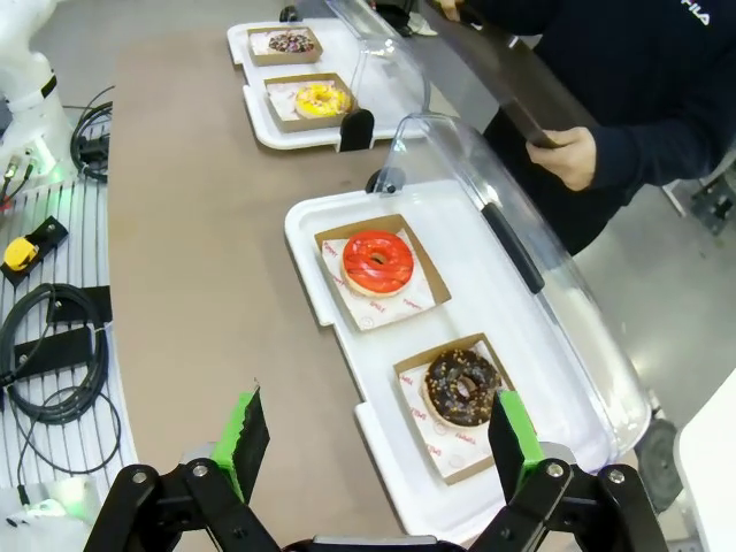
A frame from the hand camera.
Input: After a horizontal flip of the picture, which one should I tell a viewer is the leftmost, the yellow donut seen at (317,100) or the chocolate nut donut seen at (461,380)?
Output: the chocolate nut donut
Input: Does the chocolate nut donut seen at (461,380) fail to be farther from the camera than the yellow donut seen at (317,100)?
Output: yes
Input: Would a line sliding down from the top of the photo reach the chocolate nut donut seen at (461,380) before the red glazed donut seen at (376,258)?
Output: no
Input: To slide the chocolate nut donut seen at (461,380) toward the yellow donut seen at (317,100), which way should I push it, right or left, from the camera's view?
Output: left
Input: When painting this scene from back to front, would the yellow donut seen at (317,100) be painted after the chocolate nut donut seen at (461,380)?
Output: no
